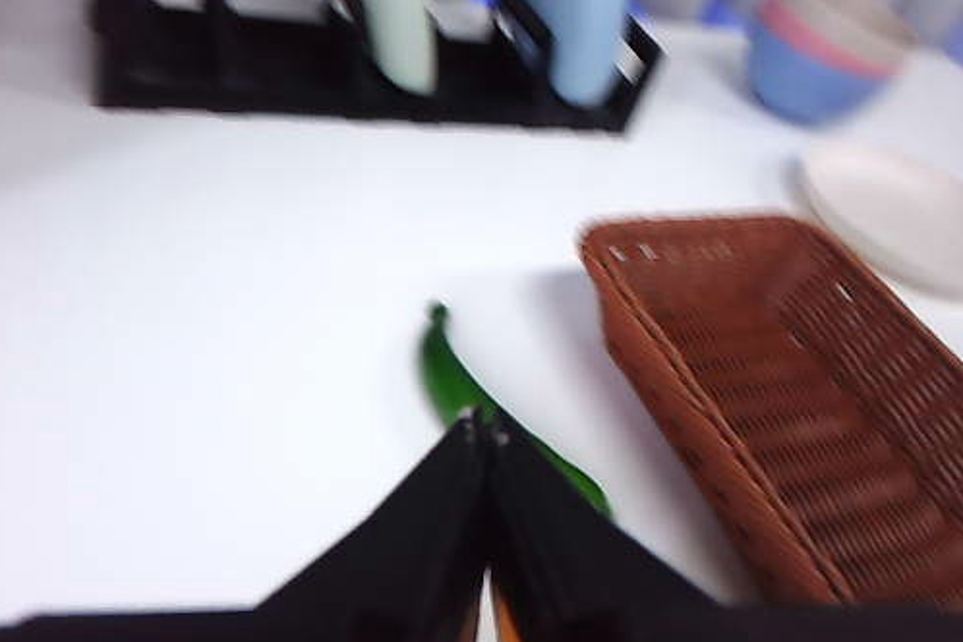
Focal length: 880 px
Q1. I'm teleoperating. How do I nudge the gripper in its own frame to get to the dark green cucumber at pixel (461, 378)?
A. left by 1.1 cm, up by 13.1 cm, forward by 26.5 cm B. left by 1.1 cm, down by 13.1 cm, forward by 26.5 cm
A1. B

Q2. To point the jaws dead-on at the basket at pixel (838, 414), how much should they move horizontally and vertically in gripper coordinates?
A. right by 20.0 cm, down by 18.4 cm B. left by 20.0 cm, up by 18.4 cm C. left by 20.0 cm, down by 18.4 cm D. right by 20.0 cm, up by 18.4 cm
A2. A

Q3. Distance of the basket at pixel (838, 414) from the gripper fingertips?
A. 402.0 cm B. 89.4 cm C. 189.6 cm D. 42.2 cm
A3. D

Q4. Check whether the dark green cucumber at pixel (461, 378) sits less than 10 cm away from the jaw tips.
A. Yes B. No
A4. B

